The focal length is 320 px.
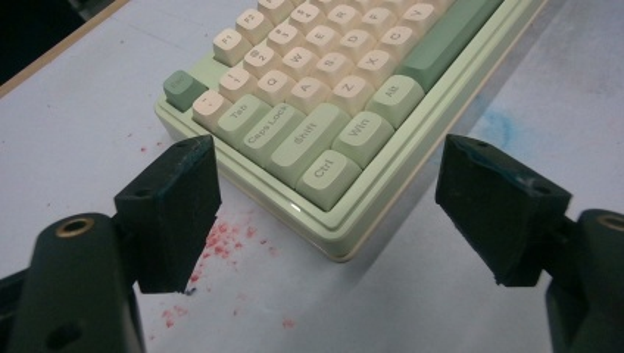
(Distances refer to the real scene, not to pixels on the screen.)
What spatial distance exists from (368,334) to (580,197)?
3.77 inches

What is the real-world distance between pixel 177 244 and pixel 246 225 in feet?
0.26

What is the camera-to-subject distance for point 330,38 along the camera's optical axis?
0.547 ft

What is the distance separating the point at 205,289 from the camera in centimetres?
14.5

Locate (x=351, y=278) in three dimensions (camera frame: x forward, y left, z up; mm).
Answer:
(129, -16, -41)

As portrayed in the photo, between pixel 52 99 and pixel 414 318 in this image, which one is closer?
pixel 414 318

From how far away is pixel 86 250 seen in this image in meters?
0.06

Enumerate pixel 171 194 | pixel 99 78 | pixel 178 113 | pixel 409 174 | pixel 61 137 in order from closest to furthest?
pixel 171 194 → pixel 409 174 → pixel 178 113 → pixel 61 137 → pixel 99 78

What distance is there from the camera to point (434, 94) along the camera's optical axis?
139 millimetres

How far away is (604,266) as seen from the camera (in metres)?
0.06

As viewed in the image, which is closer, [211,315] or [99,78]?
[211,315]

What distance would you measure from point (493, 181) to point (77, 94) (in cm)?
33.0

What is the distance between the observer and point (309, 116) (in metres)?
0.14

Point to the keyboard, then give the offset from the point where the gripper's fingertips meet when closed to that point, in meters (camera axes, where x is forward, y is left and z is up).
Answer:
(324, 177), offset (0.016, 0.000, -0.005)

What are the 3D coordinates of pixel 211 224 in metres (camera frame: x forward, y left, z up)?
(0.101, 0.032, -0.015)

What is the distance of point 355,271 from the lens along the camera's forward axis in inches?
5.13

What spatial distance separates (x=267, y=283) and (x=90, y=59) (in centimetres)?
30.8

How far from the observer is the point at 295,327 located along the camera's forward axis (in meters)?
0.13
